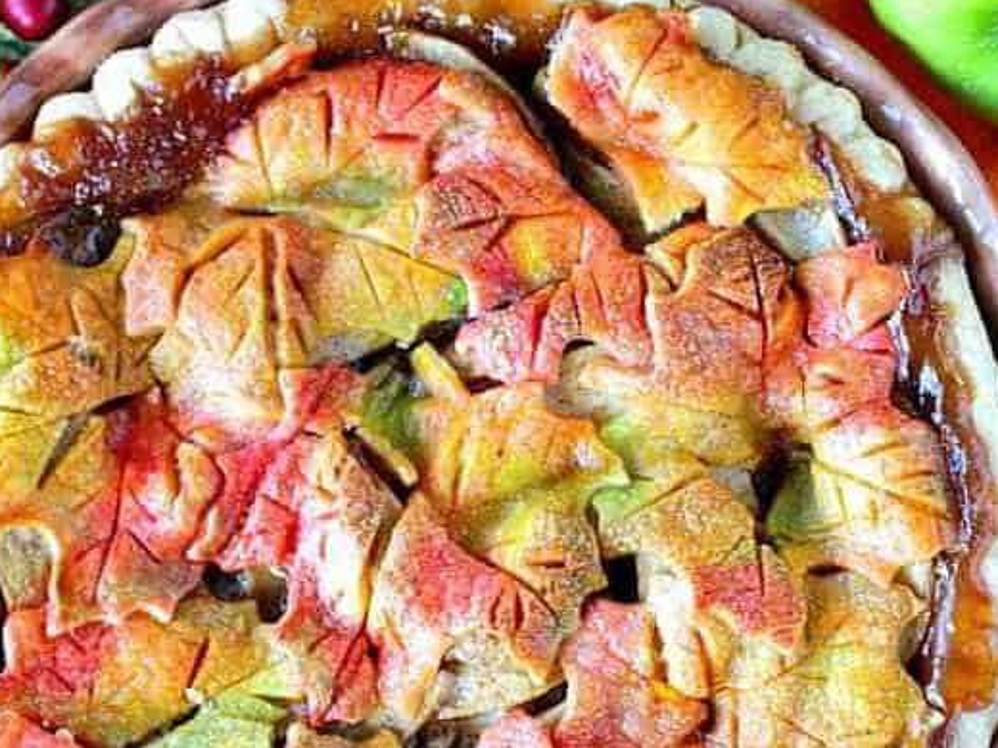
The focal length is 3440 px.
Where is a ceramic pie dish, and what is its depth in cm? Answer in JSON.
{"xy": [442, 539], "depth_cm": 66.5}
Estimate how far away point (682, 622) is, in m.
0.669
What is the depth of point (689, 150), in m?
0.672
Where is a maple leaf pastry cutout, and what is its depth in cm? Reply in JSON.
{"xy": [417, 173], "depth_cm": 67.0}
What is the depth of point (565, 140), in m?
0.686
